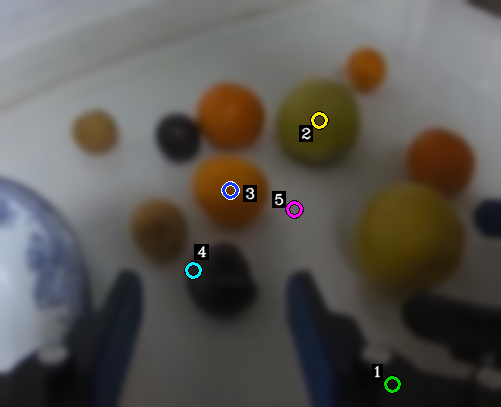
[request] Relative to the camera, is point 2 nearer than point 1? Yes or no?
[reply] no
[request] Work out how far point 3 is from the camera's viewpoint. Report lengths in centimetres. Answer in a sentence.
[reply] The distance between the lens and point 3 is 18.0 centimeters.
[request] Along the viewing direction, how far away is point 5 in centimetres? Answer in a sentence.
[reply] As far as I can tell, point 5 is 20.5 centimeters from the camera.
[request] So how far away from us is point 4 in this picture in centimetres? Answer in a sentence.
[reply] Seen from the camera, point 4 lies at a depth of 15.5 centimeters.
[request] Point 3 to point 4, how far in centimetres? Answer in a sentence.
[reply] In the real scene, point 3 and point 4 are separated by 4.4 centimeters, point to point.
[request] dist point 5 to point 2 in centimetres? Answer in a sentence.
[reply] The real-world distance between point 5 and point 2 is approximately 4.8 centimeters.
